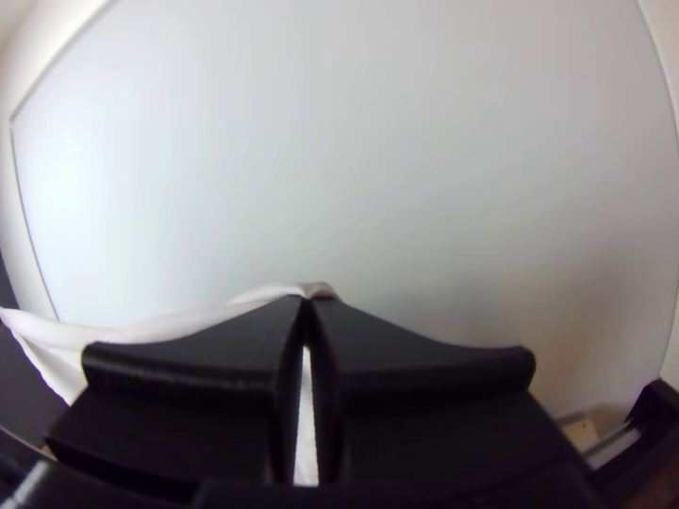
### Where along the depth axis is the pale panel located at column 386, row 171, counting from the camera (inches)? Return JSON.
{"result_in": 17.4}

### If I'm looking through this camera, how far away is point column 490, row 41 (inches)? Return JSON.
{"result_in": 13.7}

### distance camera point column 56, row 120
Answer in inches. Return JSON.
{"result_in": 21.3}

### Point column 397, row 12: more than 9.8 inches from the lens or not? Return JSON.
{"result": true}

